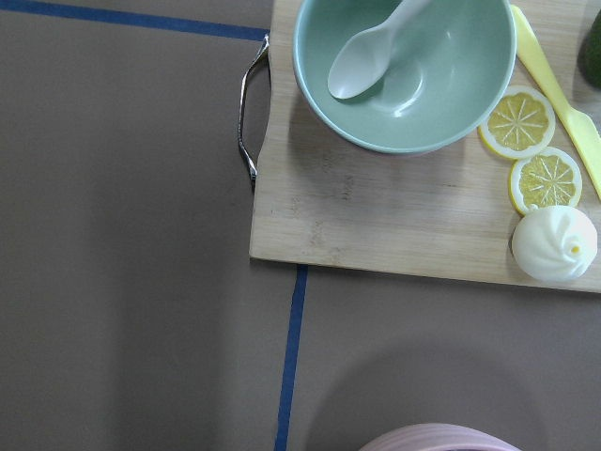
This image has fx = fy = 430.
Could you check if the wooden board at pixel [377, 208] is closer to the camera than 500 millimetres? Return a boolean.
true
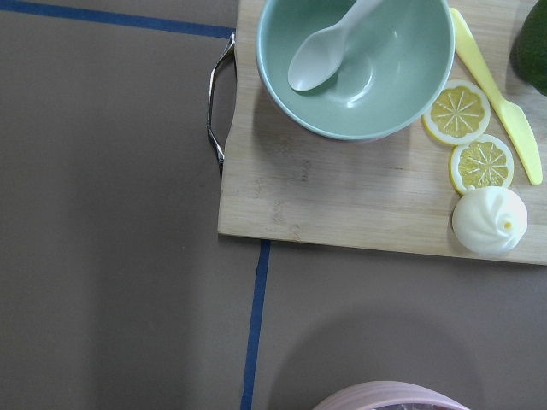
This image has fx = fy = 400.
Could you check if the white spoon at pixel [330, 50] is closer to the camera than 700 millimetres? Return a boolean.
true
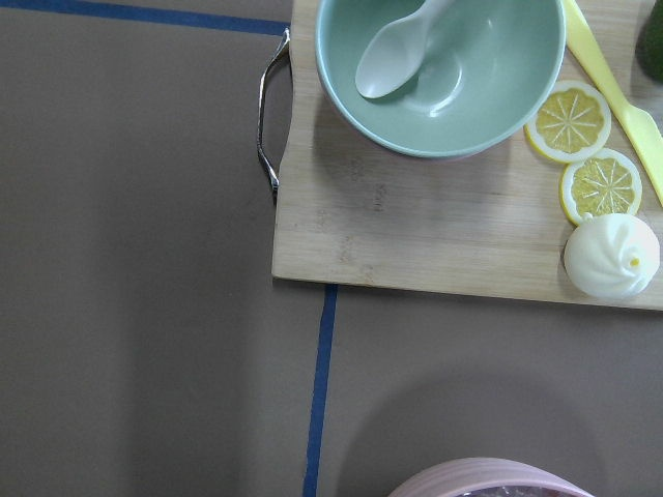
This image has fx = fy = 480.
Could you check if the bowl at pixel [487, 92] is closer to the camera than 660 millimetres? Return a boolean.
true
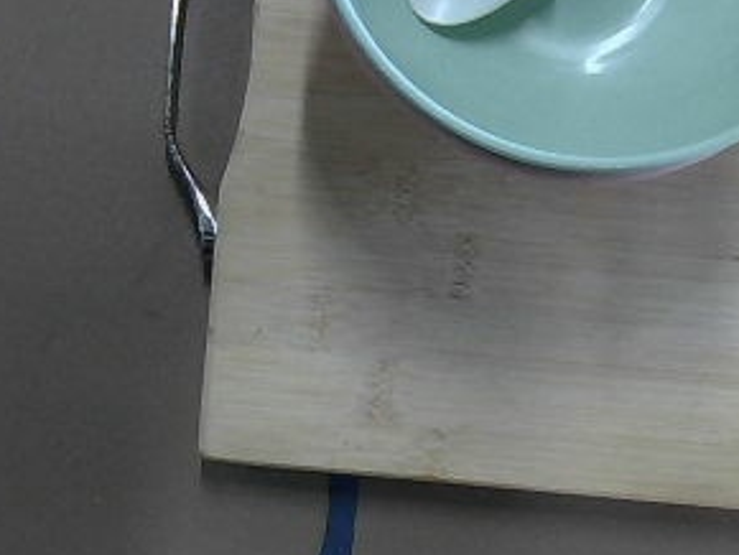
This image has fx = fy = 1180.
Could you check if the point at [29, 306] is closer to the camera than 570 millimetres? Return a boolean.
true
